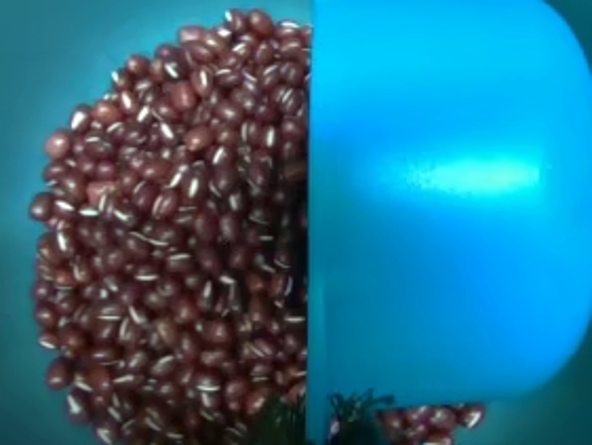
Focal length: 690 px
point-to-point distance the point at x=418, y=5–the point at x=32, y=372 (cm): 13
estimated 3D distance, the point at x=451, y=342 to the point at x=454, y=98 (cm): 4
camera range to the point at x=420, y=241 (cm): 10
the point at x=32, y=372 or the point at x=418, y=5 in front: point at x=418, y=5
the point at x=454, y=98 camera depth (cm): 10
shallower of the point at x=487, y=393 and the point at x=83, y=285: point at x=487, y=393
the point at x=451, y=342 distance from lens (cm): 10
